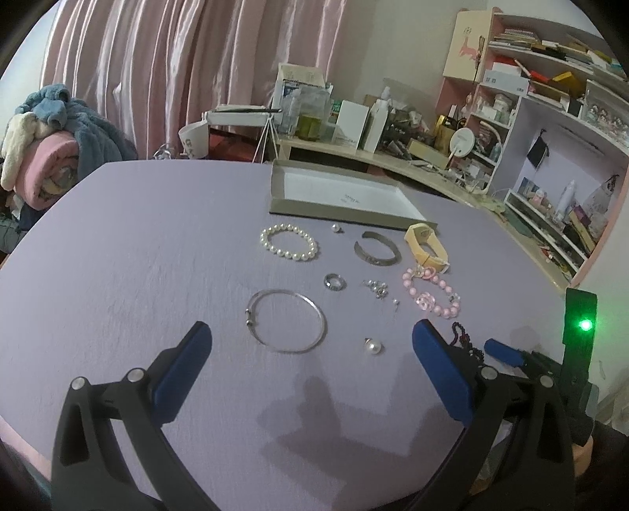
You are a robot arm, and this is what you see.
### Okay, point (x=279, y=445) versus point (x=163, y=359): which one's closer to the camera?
Point (x=163, y=359).

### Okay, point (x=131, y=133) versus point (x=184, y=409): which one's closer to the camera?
Point (x=184, y=409).

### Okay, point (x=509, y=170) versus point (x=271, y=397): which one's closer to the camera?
Point (x=271, y=397).

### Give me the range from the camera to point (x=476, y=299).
0.292 m.

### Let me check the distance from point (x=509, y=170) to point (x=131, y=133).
1.818 m.

